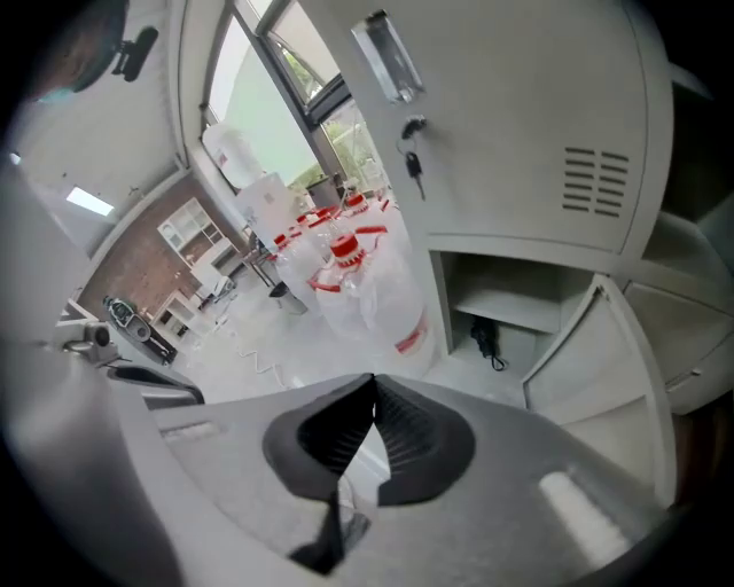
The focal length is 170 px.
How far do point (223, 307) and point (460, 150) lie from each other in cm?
333.7

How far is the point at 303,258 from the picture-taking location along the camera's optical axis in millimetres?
874

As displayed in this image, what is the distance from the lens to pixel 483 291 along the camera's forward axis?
16.34 inches

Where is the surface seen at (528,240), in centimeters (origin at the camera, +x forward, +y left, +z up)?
(16.3, -19.1, 6.1)

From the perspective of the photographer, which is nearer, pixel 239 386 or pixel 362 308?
pixel 362 308

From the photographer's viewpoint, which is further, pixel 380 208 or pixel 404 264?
pixel 380 208

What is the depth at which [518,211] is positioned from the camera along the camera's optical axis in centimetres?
14.9

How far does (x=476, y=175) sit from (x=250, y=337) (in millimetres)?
1709

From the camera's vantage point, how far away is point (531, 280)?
1.200 ft

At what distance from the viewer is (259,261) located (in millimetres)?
1583

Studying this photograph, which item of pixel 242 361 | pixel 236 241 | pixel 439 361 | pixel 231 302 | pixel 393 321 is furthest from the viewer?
pixel 236 241

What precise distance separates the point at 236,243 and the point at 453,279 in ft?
15.931

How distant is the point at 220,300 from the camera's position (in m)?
2.691

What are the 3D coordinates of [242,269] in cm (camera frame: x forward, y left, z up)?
(357.0, 304.1, 48.6)

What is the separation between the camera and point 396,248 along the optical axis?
0.396 m

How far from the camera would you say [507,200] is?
14.9 cm

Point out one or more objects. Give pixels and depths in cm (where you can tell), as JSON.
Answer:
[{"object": "umbrella", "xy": [487, 341], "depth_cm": 47.6}, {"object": "open bottom locker", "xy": [518, 278], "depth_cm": 38.9}, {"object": "door", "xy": [598, 366]}]

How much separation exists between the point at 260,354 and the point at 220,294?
9.441ft
